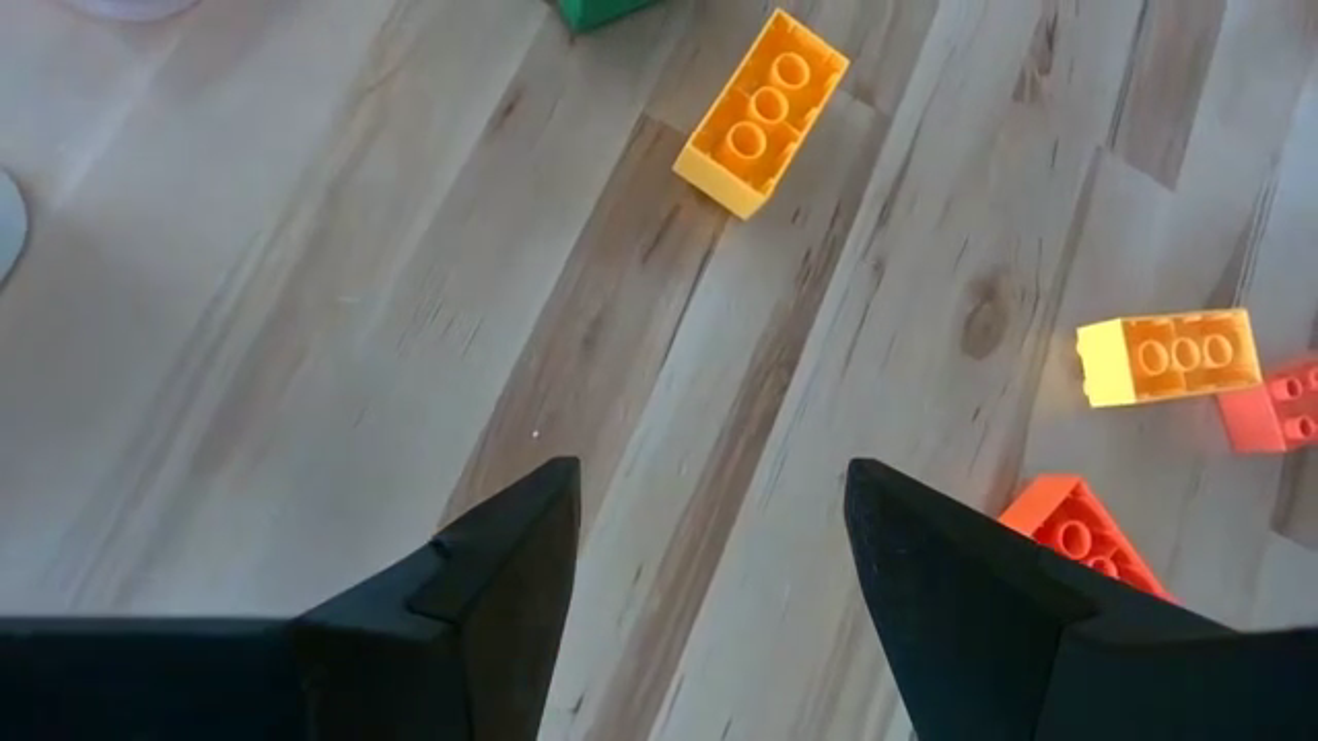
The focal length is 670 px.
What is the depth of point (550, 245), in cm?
22.2
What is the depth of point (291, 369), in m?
0.20
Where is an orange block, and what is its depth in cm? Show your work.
Position in the image: (762, 114)
Opposite edges: (723, 89), (802, 141)
Apparent size = √((802 − 723)² + (141 − 89)²) = 95 px
Physical size ≈ 3.2 cm
Distance = focal length × physical size ÷ apparent size = 670 × 3.2 ÷ 95 = 22.6 cm
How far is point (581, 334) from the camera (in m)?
0.22
